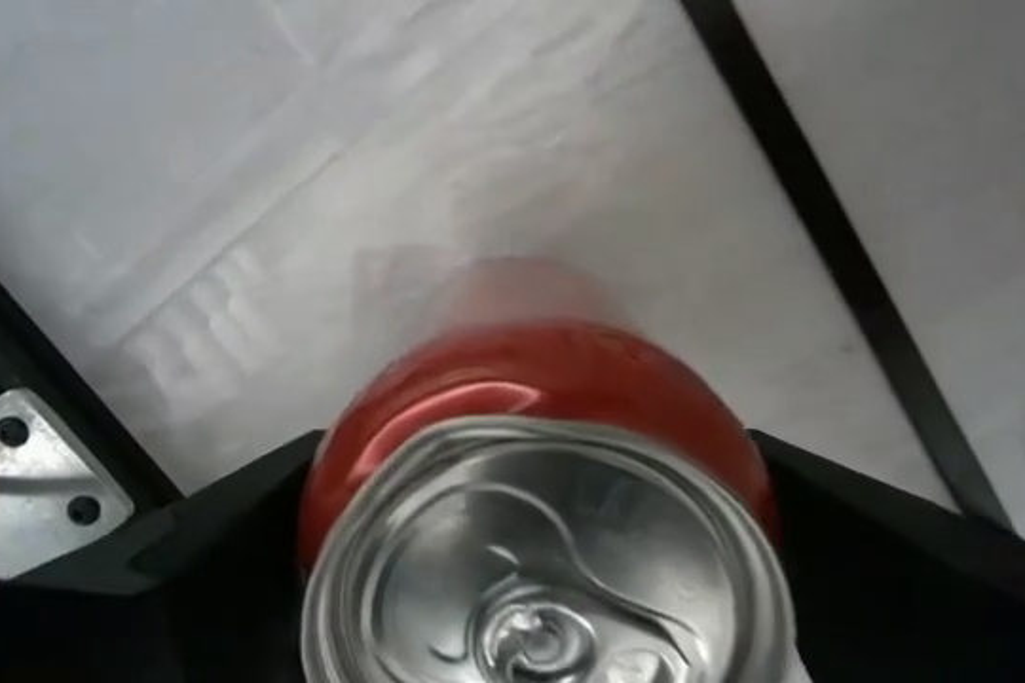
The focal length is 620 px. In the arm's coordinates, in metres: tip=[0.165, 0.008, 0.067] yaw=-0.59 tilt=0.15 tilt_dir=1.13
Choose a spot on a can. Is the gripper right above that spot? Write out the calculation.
Can: at (547, 556)
Going straight down, the gripper lands at: (527, 454)
Error right in the picture ≈ 0.001 m
Error up in the picture ≈ -0.002 m
Picture right, in the arm's axes = (cos(yaw), sin(yaw)) = (cos(-0.59), sin(-0.59)) = (0.831, -0.556)
Picture up, in the arm's axes = (-sin(yaw), cos(yaw)) = (0.556, 0.831)
Move = error right × picture right + error up × picture up = 0.001 × (0.831, -0.556) + (-0.002) × (0.556, 0.831) = (0.000, -0.002) m
Target = tip + move = (0.165, 0.008) + (0.000, -0.002) = (0.165, 0.006) m
Distance to move = √(0.000² + (-0.002)²) = 0.002 m
Lined up (within 0.02 m)? 0.002 < 0.02, so yes
